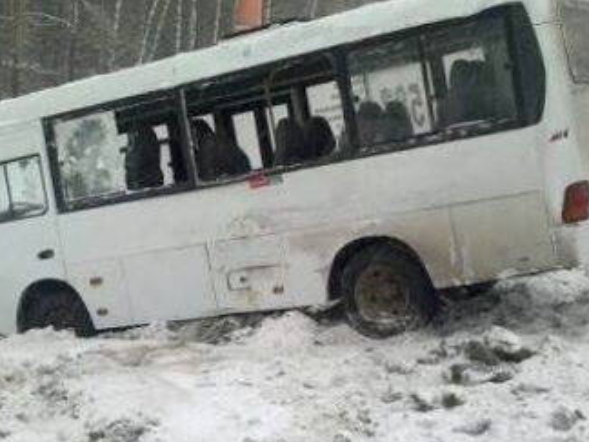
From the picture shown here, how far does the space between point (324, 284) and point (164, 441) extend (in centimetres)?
297

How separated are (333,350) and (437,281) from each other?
1.03m

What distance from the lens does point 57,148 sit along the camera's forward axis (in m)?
10.4

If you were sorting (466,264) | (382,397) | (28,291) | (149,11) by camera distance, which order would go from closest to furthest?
(382,397) < (466,264) < (28,291) < (149,11)

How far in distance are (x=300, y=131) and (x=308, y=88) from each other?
375mm

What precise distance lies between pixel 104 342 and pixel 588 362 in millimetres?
4644

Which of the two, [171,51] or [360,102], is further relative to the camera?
[171,51]

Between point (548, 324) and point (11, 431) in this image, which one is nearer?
point (11, 431)

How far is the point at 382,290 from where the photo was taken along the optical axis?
8.88 meters

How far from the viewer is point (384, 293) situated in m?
8.89

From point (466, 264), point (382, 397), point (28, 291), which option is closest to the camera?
point (382, 397)

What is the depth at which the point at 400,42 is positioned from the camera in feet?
27.7

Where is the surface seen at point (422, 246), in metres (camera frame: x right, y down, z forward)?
(1.03, 0.21, 8.45)

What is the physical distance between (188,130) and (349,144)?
1653mm

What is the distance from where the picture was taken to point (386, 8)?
27.9 feet

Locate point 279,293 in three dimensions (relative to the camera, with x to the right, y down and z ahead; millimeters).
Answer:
(-136, 642, 9221)

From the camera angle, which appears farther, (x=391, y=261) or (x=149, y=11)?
(x=149, y=11)

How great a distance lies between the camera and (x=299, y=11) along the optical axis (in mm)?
51070

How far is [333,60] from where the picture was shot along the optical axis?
8.77 metres

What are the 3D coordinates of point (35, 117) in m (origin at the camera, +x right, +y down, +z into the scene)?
(-2.61, -1.04, 10.56)

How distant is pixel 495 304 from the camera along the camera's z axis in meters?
9.41

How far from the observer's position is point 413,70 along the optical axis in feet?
27.6

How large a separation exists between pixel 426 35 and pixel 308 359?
273 cm
